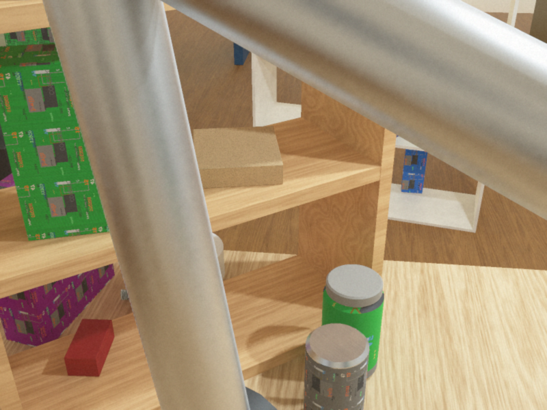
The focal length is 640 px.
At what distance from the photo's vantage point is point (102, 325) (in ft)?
2.606

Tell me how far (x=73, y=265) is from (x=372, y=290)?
12.85 inches

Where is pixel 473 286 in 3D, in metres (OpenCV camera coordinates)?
(0.293, 0.120, 0.935)

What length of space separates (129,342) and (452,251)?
1.550 m

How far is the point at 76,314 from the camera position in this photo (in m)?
0.878

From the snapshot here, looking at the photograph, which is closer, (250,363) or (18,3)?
(18,3)

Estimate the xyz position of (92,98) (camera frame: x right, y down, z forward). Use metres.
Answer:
(-0.109, -0.065, 0.386)

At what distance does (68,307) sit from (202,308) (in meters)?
0.460

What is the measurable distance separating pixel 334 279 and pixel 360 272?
3.4 cm

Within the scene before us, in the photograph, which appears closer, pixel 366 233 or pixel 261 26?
pixel 261 26

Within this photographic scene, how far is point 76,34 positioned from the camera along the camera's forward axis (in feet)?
1.213

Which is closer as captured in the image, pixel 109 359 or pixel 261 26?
pixel 261 26

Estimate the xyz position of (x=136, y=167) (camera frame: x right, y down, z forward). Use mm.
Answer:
(-86, -24, 403)

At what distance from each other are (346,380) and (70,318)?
1.352ft

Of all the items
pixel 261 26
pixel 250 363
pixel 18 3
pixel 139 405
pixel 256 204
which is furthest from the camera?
pixel 250 363

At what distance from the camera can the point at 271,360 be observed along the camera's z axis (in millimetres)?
787

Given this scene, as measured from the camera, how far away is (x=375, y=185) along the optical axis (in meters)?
0.754

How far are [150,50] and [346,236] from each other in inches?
19.95

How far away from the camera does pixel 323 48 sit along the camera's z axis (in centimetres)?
29.9

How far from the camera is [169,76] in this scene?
15.77 inches

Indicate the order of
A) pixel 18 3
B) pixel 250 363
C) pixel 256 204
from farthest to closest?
pixel 250 363 > pixel 256 204 > pixel 18 3

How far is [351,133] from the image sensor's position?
76.9 centimetres

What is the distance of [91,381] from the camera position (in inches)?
29.67
